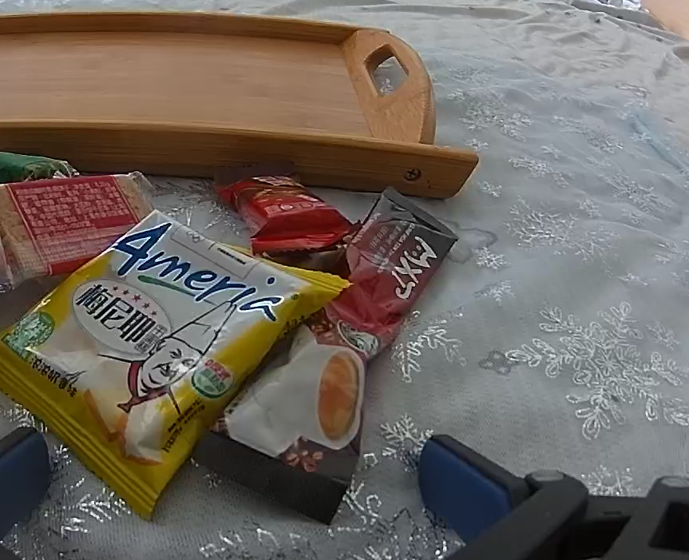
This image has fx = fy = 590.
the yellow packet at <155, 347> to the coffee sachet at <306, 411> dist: 44 millimeters
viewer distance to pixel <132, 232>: 177 millimeters
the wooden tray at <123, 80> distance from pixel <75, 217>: 211 millimeters
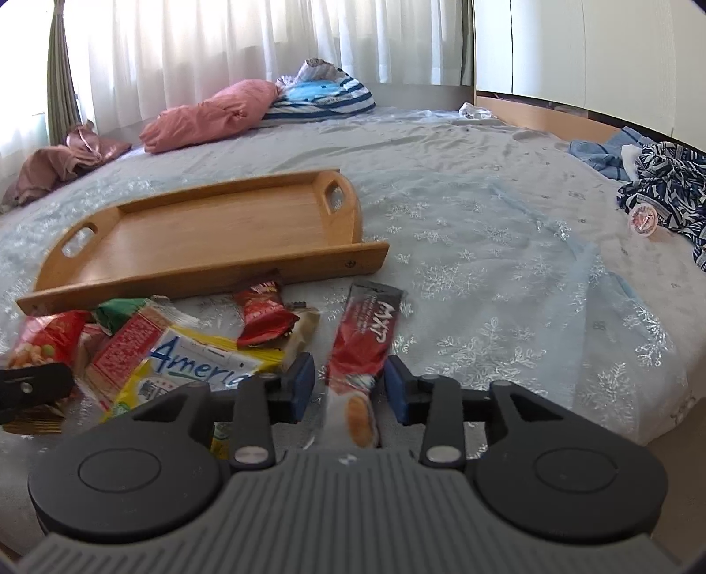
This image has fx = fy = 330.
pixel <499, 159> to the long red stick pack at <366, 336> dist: 597 millimeters
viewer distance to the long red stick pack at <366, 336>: 164 millimeters
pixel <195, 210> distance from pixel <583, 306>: 430 millimeters
